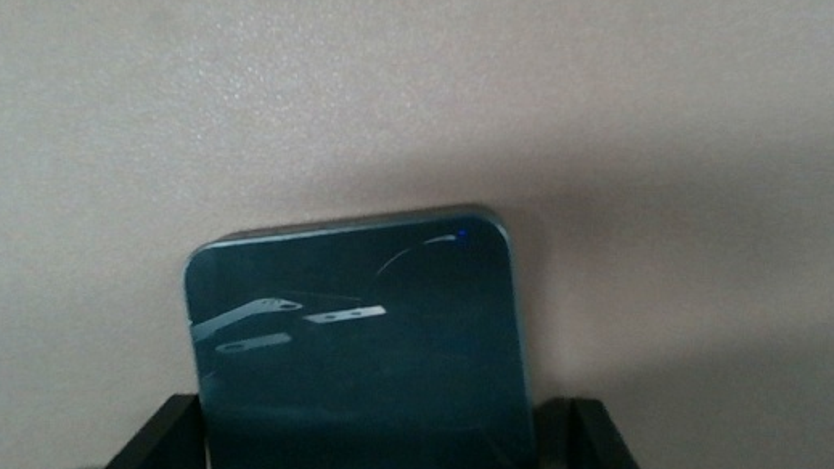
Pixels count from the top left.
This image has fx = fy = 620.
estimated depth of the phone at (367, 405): 14 centimeters
